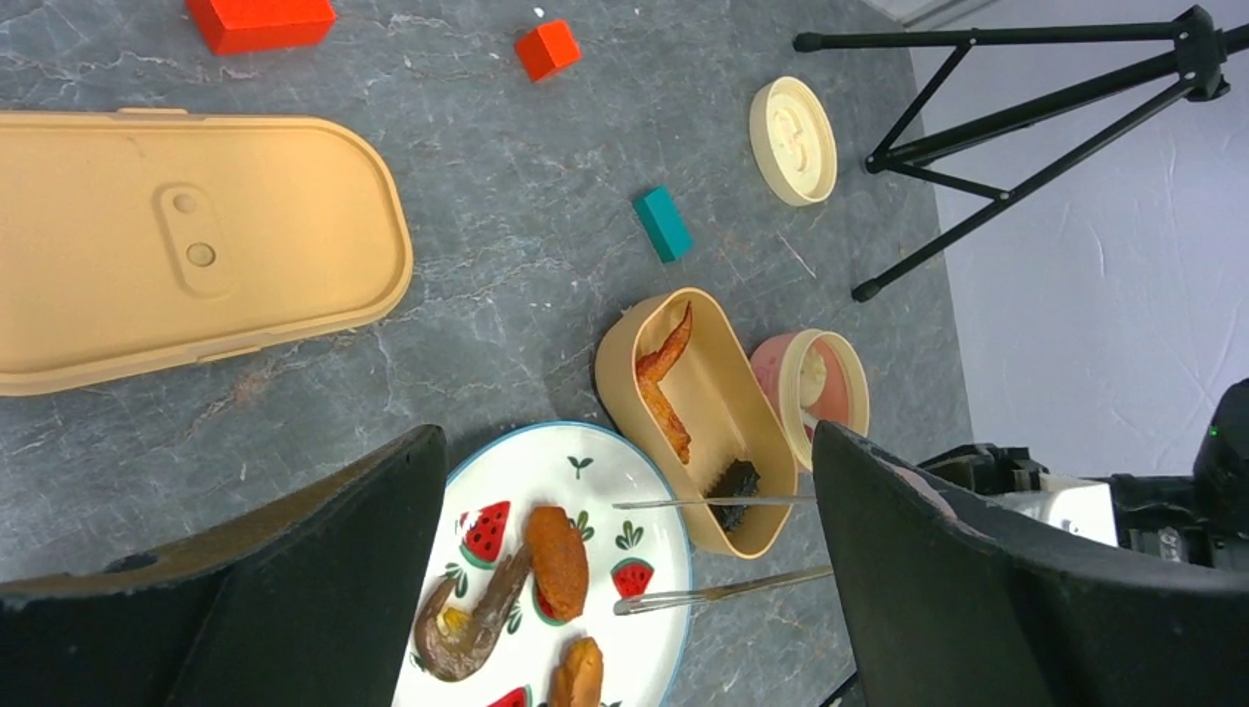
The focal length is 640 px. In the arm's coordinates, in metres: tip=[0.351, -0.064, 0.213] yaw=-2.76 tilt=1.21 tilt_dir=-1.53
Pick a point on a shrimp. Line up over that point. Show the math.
Shrimp: at (476, 626)
Where the gripper would land: (346, 460)
Offset right in the image: about 0.067 m
Offset up in the image: about -0.084 m
Image right, in the arm's axes = (cos(yaw), sin(yaw)) = (cos(-2.76), sin(-2.76)) = (-0.928, -0.372)
Image up, in the arm's axes = (-sin(yaw), cos(yaw)) = (0.372, -0.928)
Move = offset right * image right + offset up * image up = 0.067 * (-0.928, -0.372) + (-0.084) * (0.372, -0.928) = (-0.093, 0.053) m
Goal = tip + move = (0.351, -0.064) + (-0.093, 0.053) = (0.258, -0.011) m
Distance to move = sqrt((-0.093)^2 + 0.053^2) = 0.107 m
Lined up before the move (within 0.02 m)? 0.107 >= 0.02, so no
